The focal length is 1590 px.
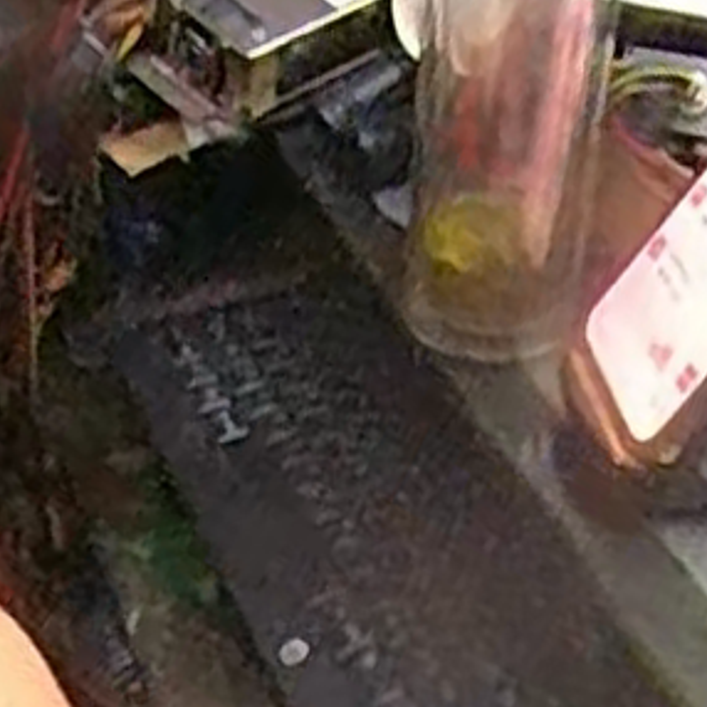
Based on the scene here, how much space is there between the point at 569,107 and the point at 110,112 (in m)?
0.243

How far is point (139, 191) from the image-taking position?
2.364 feet

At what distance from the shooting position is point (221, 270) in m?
0.709

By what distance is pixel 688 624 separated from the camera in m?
0.472

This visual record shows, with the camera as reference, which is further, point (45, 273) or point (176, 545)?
point (45, 273)

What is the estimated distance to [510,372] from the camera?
22.32 inches

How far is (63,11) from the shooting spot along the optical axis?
28.15 inches

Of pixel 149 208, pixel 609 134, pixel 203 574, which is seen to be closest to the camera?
pixel 609 134

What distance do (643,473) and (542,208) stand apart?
0.120 m

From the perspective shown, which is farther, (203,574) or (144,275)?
(144,275)

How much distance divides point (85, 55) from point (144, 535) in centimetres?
21.5

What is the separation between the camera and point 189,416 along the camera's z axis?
718mm

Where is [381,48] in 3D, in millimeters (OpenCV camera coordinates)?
(12, -128, 663)

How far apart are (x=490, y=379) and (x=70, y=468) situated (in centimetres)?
23.6

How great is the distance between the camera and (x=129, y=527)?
690 mm

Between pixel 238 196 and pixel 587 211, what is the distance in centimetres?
18.3

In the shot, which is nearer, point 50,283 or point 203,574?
point 203,574

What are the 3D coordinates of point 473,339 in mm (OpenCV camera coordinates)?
(44, -5, 577)

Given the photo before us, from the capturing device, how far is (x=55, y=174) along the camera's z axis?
0.734m

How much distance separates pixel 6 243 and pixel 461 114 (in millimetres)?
250

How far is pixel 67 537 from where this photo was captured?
2.313ft

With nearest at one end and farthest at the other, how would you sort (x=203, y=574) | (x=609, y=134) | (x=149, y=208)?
(x=609, y=134)
(x=203, y=574)
(x=149, y=208)

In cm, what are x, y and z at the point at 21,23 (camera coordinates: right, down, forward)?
(-15.1, -15.0, 72.7)
